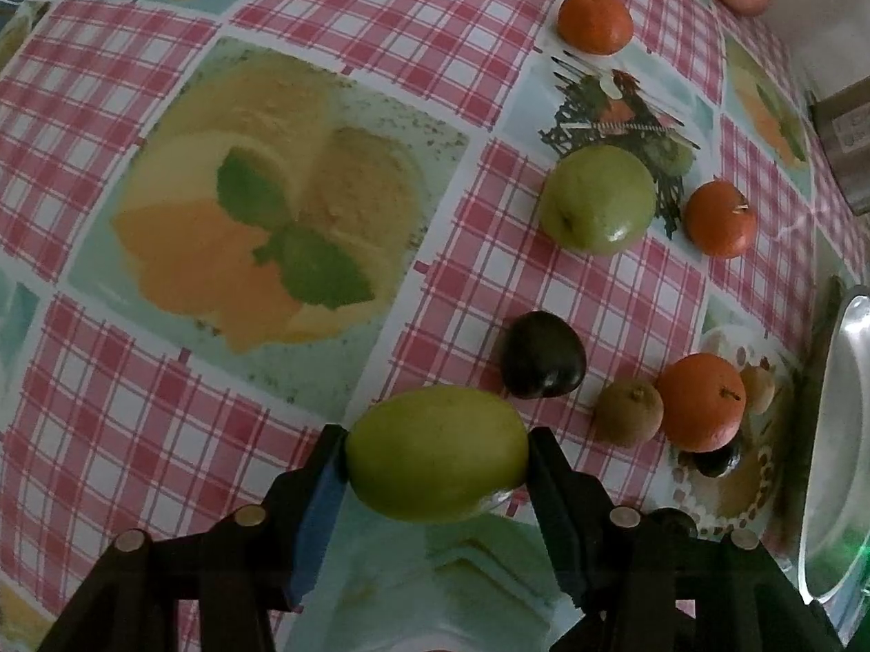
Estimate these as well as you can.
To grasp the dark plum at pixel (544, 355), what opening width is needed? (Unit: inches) 1.2 in
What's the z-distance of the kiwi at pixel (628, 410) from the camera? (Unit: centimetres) 13.1 cm
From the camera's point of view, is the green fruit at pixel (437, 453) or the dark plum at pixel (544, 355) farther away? the dark plum
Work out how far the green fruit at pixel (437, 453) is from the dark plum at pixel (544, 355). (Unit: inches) 1.9 in
